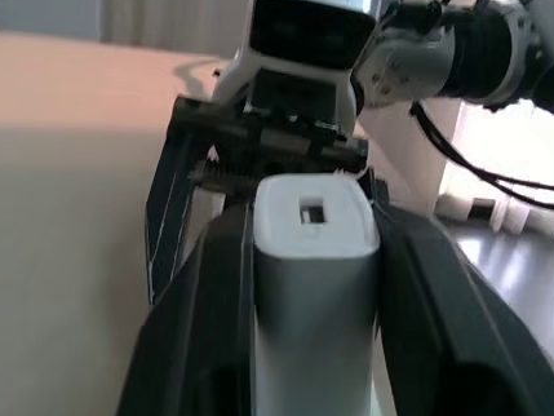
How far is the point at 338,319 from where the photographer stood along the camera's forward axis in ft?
0.290

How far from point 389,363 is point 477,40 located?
0.262 m

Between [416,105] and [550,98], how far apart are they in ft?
0.269

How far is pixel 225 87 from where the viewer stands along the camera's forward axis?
8.31 inches

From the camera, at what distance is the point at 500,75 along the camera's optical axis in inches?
11.80

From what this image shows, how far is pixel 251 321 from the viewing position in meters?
0.069

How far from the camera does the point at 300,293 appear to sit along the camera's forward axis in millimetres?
86

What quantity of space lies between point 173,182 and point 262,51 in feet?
0.193

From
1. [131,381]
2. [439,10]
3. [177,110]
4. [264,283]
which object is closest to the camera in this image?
[131,381]

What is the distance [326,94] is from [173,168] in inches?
2.57

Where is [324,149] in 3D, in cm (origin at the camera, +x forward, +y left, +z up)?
(20.3, -1.9, 2.3)

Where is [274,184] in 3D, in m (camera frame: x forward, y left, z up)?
(0.104, 0.001, 0.005)

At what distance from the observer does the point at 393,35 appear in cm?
28.6

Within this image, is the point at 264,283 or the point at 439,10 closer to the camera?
the point at 264,283

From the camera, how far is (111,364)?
0.178 meters

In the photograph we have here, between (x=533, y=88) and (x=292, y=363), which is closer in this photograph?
(x=292, y=363)

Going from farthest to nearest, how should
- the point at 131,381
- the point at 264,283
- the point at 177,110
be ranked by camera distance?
the point at 177,110
the point at 264,283
the point at 131,381

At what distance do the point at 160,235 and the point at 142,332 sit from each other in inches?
4.18

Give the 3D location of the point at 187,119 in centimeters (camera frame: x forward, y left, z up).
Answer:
(18.8, 3.3, 3.3)

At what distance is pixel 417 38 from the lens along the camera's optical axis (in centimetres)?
29.0

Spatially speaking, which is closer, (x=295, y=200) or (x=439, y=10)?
(x=295, y=200)

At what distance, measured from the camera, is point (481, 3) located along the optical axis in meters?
0.301

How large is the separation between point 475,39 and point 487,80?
0.026 meters
